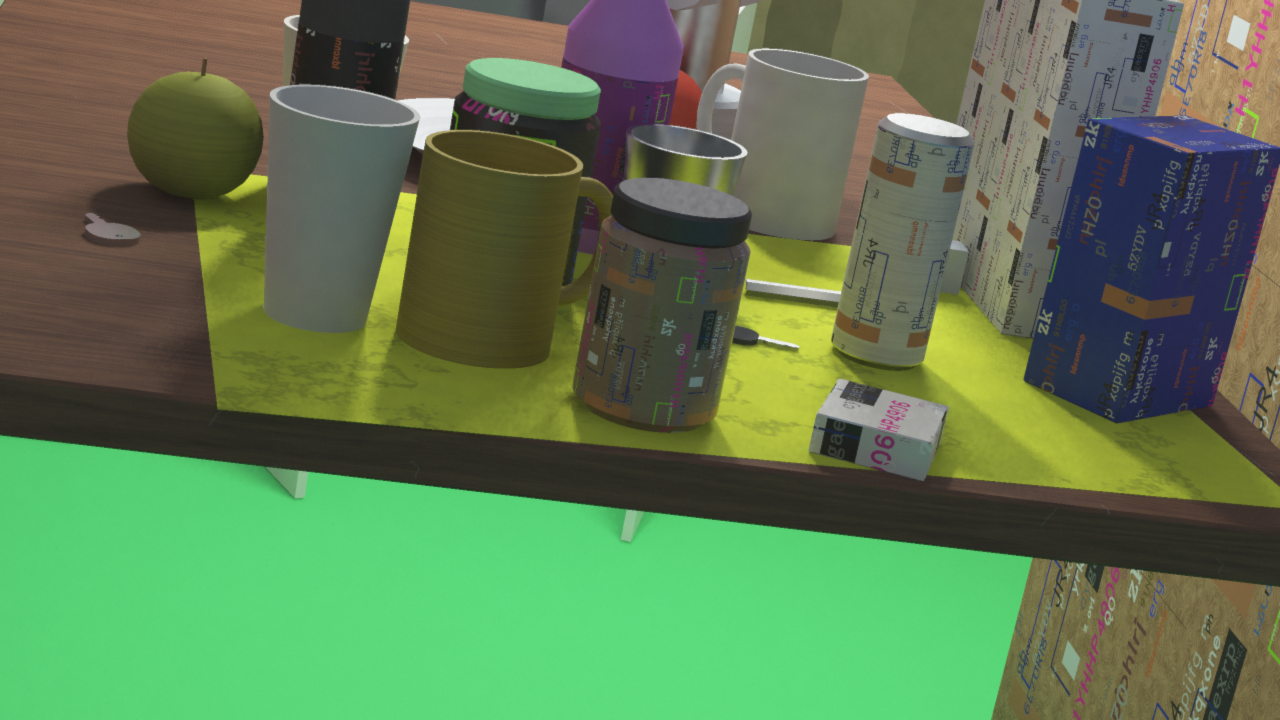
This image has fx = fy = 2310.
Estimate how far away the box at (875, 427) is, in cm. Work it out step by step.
Actual size ≈ 6.0 cm
Endpoints: (817, 413), (938, 444)
Apparent size = √((938 - 817)² + (444 - 413)²) = 125 px
Depth = focal length × actual size / apparent size = 2310 × 6.0 / 125 = 110.9 cm
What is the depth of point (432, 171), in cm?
113.7
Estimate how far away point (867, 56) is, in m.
5.190
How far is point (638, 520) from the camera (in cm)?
315.8
